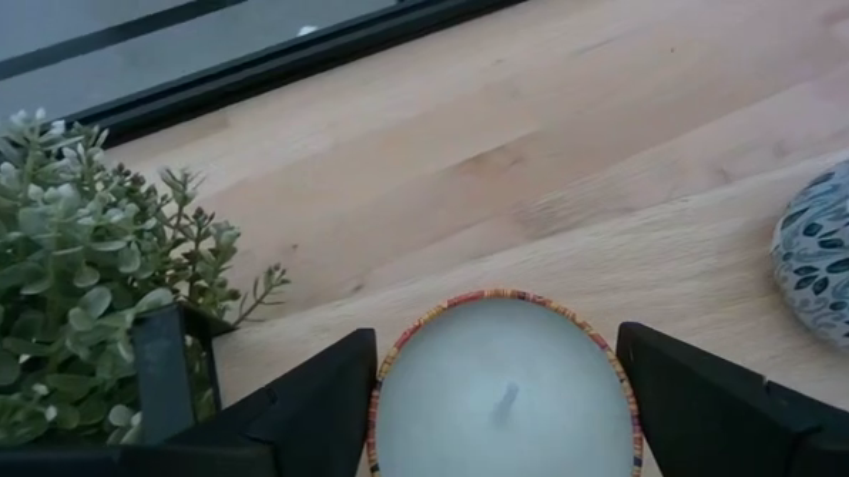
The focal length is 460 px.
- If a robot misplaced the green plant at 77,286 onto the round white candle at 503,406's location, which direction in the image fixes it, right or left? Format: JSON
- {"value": "left"}
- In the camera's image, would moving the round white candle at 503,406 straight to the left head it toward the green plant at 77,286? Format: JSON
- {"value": "yes"}
